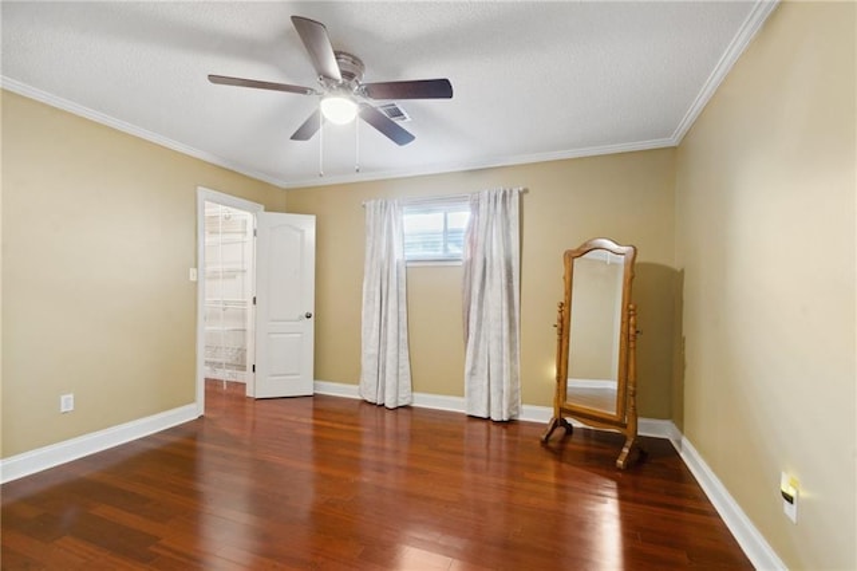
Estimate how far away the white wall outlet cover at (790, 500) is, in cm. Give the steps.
Edge pixels: (790, 474), (790, 520)
True span ≈ 18.2 cm
Span in pixels = 520 - 474 = 46 px
Focal length ≈ 380 px
Distance = focal length · true span / span in pixels = 380 · 18.2 / 46 = 150.3 cm
